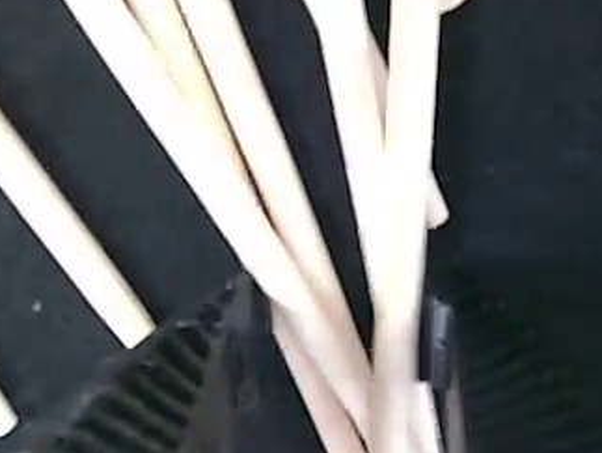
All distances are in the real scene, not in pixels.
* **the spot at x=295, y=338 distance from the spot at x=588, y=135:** 5.2 centimetres
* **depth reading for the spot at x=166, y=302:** 12.9 centimetres
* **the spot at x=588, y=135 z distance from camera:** 11.7 centimetres
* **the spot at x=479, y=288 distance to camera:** 12.3 centimetres
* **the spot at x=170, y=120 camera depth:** 11.3 centimetres
